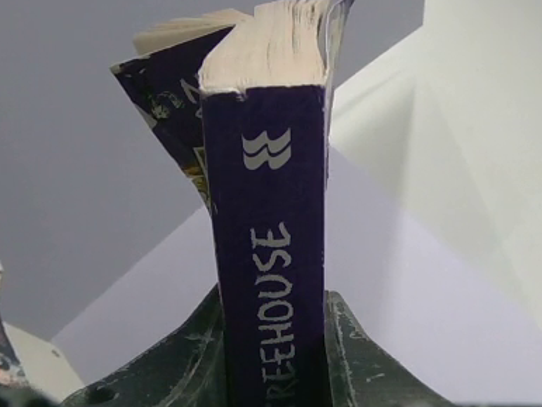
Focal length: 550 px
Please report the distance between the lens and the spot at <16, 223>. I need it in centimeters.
78.1 cm
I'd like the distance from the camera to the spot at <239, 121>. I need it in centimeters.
8.3 cm
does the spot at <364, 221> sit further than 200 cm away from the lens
No
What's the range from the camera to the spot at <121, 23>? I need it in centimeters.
69.8 cm
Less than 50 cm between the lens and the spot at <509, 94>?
No
